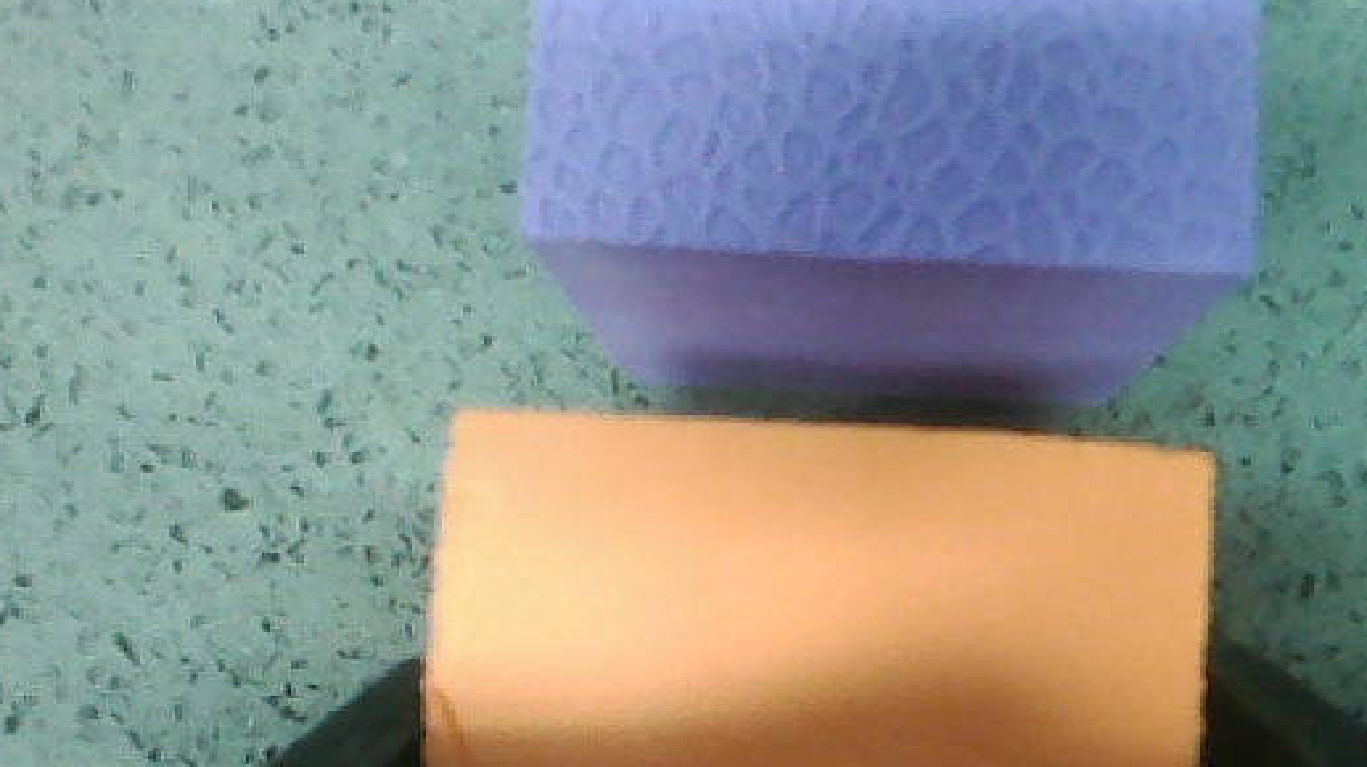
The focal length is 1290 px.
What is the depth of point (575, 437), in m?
0.102
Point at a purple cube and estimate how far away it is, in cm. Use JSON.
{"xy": [892, 93], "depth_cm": 10.8}
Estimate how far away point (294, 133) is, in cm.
17.2
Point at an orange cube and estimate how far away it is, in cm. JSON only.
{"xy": [815, 569], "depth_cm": 10.0}
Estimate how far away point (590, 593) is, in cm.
10.0
